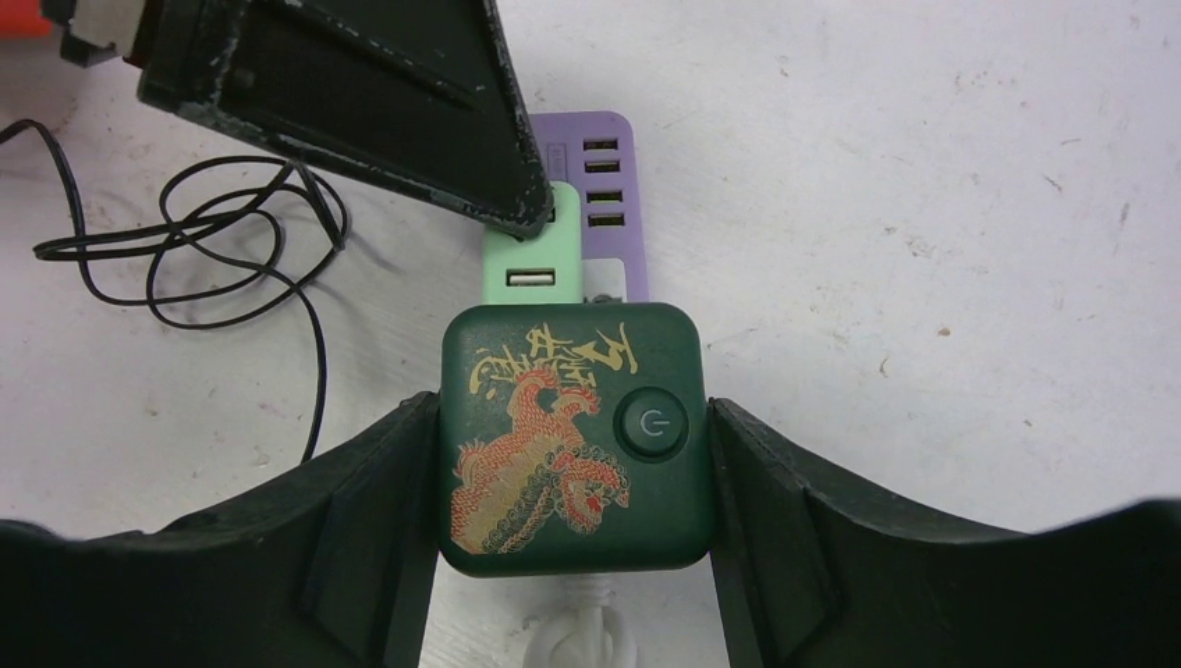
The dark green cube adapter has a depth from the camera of 118 mm.
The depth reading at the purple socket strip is 220 mm.
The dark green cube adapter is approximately 54 mm in width.
